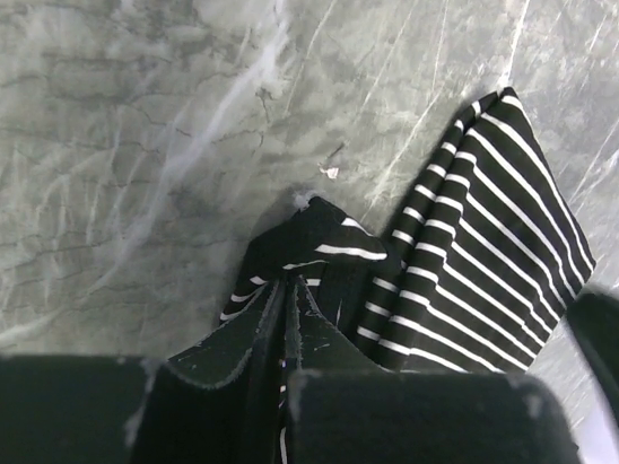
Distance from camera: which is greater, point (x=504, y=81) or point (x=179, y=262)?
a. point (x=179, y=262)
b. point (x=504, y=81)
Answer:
b
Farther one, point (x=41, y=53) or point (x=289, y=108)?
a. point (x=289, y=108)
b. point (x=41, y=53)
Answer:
a
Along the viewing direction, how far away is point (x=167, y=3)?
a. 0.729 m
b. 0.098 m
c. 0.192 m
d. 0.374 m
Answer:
b
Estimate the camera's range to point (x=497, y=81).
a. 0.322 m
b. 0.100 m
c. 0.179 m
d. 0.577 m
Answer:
c
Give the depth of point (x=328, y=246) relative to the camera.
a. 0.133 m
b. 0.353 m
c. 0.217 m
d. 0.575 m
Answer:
a
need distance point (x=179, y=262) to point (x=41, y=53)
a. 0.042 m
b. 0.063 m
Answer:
b
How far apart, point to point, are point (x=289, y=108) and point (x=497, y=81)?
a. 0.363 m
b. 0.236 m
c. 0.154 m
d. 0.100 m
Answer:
d
